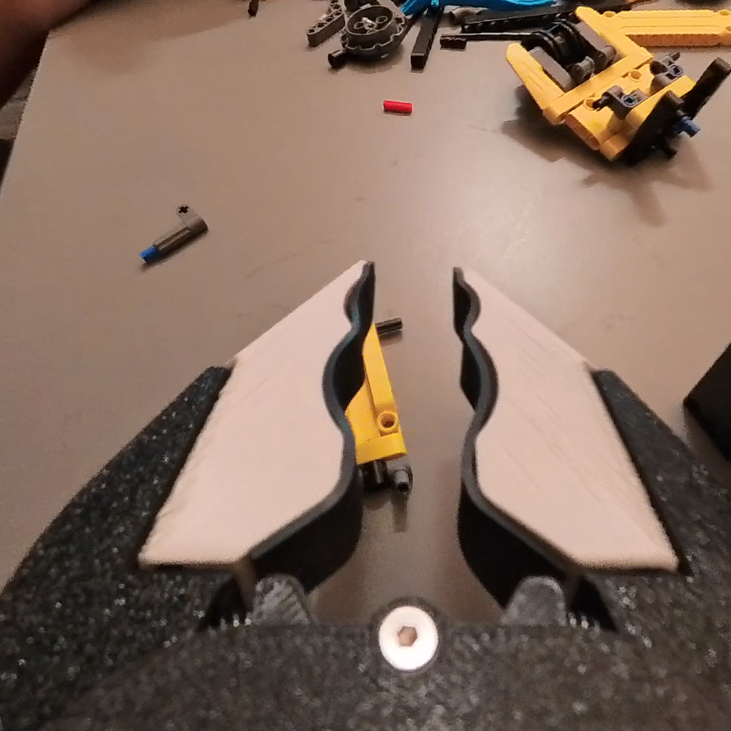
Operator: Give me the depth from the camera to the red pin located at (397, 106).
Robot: 26.2 centimetres.
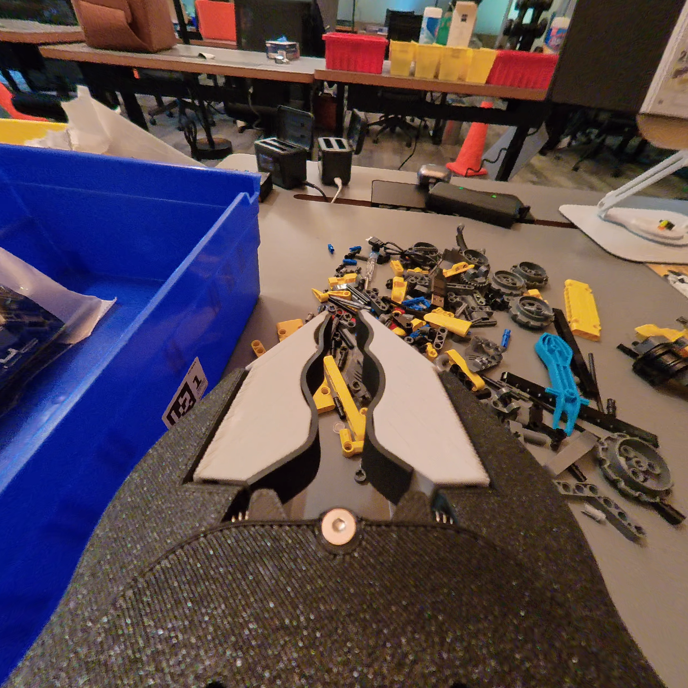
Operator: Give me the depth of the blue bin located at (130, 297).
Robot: 25.9 centimetres.
